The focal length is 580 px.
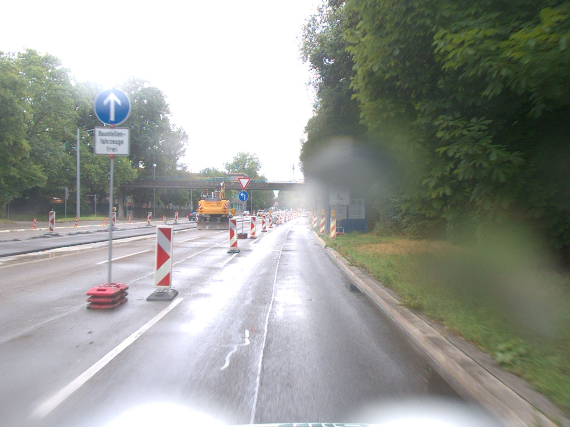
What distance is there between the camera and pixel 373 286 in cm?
1133

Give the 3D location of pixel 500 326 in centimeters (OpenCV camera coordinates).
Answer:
(251, 126, 667)

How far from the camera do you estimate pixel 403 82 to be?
10726mm

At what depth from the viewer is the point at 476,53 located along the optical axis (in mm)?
7762

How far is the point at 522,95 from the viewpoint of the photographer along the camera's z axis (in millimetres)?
10208

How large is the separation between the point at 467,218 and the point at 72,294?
602 inches

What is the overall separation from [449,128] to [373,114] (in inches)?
72.3

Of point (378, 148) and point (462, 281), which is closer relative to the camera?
point (462, 281)

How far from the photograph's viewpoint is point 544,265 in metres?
11.2

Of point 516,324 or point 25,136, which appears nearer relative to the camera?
point 516,324

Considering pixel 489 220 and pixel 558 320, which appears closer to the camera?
pixel 558 320

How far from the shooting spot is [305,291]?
453 inches

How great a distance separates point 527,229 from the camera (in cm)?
1023

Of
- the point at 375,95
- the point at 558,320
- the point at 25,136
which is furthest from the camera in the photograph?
the point at 25,136

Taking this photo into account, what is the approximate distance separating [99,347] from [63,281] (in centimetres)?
658

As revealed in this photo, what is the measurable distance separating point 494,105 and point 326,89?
124 ft

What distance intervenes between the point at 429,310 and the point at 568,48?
12.4 feet

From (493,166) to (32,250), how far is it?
17931 millimetres

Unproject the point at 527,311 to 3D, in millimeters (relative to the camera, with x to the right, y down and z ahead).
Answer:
(3150, 1214, 7420)

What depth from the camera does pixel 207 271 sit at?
15319 mm

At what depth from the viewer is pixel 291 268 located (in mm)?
16664

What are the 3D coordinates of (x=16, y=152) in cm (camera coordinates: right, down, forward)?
(-2323, -503, 5006)

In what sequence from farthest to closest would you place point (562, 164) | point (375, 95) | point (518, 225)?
point (375, 95) > point (518, 225) > point (562, 164)
